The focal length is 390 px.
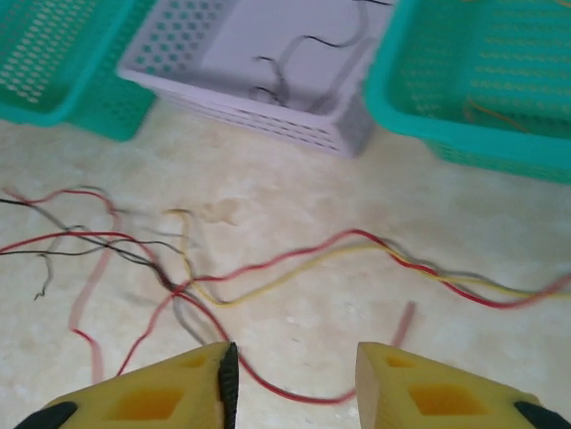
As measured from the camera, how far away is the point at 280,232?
352 millimetres

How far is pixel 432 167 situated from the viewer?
1.053 feet

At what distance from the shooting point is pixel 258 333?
0.327 m

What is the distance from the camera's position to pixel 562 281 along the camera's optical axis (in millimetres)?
259

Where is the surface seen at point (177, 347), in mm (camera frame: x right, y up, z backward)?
(-96, -119, -350)

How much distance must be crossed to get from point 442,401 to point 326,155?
30.4cm

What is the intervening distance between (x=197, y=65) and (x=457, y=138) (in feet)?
1.140

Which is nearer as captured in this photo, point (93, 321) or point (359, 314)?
point (359, 314)

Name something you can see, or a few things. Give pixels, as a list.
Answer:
- yellow cable [303,266]

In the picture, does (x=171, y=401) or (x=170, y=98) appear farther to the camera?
(x=170, y=98)

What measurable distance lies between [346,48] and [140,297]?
323 mm

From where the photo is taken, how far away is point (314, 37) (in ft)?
1.346

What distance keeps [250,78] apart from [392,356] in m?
0.394

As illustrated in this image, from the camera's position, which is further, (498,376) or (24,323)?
(24,323)

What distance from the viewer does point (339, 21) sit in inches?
16.08

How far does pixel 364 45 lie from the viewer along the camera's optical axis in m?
0.386

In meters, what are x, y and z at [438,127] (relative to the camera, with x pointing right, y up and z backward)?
(0.087, 0.049, -0.219)

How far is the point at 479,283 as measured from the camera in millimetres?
278
